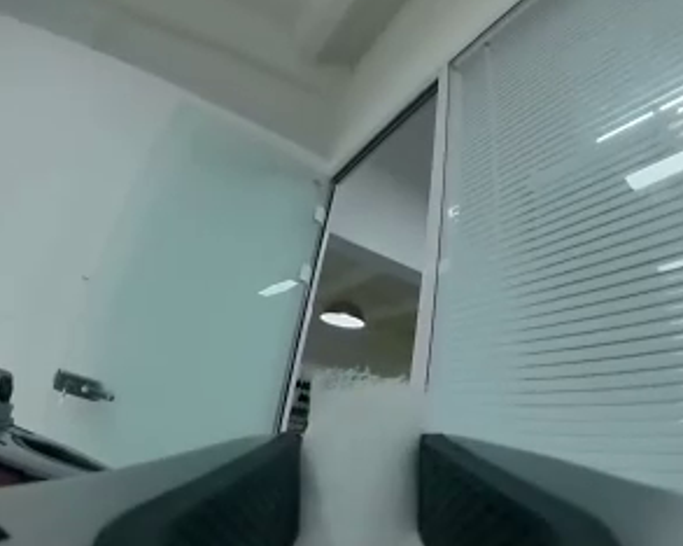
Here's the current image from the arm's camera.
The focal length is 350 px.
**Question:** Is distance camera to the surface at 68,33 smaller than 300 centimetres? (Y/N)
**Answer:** Y

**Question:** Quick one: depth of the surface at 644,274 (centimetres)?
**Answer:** ~40.7 centimetres

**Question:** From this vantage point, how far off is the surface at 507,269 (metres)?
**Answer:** ~0.654 metres

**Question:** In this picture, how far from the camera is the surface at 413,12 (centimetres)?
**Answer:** ~162.6 centimetres

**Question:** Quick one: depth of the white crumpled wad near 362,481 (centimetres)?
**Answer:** ~10.3 centimetres

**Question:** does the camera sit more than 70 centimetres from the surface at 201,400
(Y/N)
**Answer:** Y

